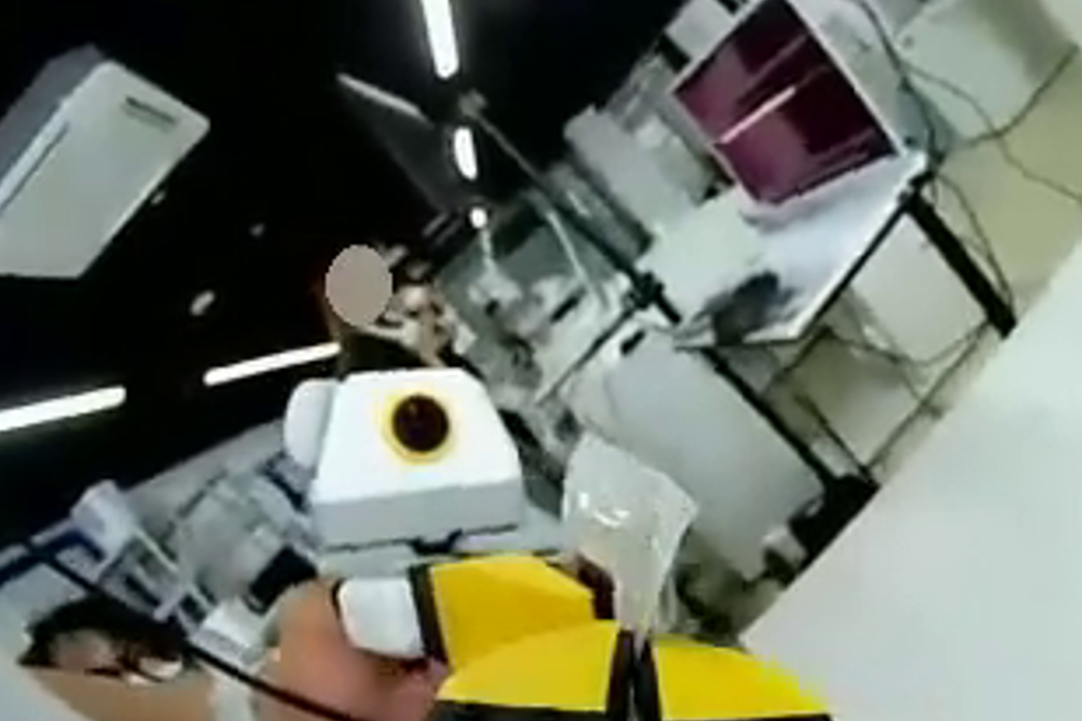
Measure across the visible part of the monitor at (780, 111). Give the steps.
Actual span ≈ 20.9 cm
Endpoints: (725, 38), (832, 181)
Span in pixels = √((832 - 725)² + (181 - 38)²) = 179 px
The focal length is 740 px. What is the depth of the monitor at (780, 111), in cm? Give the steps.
Depth = focal length · actual span / span in pixels = 740 · 20.9 / 179 = 86.4 cm
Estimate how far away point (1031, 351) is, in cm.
53.2
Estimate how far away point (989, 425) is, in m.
0.504
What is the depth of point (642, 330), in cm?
183.0
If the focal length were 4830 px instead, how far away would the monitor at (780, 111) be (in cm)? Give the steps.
Depth = focal length · actual span / span in pixels = 4830 · 20.9 / 179 = 563.9 cm
